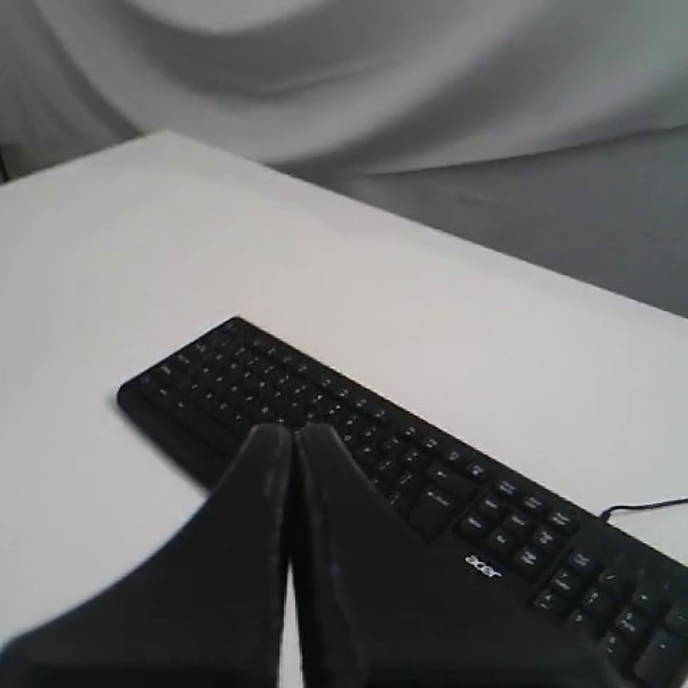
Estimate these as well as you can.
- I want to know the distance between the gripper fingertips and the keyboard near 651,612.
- 35.5 cm.
